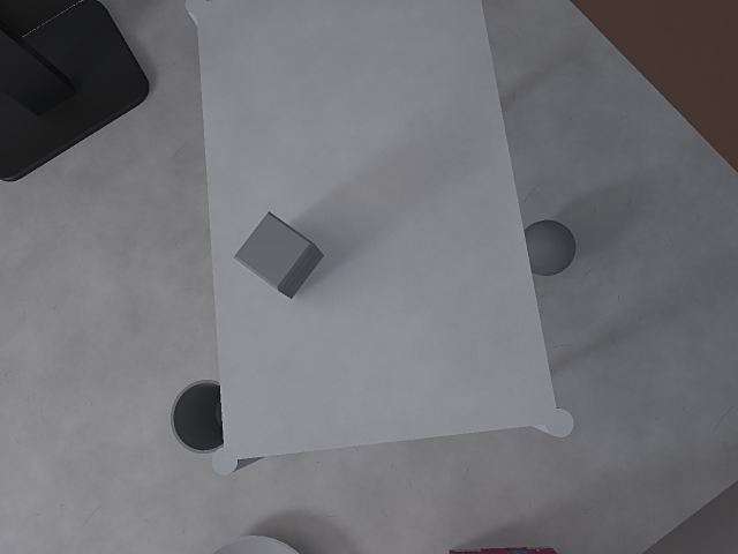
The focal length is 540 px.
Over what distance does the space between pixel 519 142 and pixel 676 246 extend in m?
0.197

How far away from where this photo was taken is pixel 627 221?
57.4 cm

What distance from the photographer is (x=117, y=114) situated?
65.4cm

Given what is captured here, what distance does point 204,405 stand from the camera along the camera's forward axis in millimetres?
554

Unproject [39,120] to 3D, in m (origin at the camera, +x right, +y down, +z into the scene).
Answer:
(-0.404, -0.192, 0.661)

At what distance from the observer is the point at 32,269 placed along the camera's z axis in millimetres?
635

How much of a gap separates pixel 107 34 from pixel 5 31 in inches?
5.50

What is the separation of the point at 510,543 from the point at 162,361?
409 mm

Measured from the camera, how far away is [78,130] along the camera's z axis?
0.653 meters

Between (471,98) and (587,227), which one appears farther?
(587,227)

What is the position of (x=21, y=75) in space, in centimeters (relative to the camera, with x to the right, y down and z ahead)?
(-38.7, -22.4, 60.1)

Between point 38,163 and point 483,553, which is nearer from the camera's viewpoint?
point 483,553

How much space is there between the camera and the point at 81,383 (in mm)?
603

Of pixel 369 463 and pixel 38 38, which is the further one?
pixel 38 38

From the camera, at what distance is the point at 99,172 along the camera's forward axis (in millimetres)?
650

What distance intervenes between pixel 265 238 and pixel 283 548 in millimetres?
378

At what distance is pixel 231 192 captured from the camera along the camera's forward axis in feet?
1.057
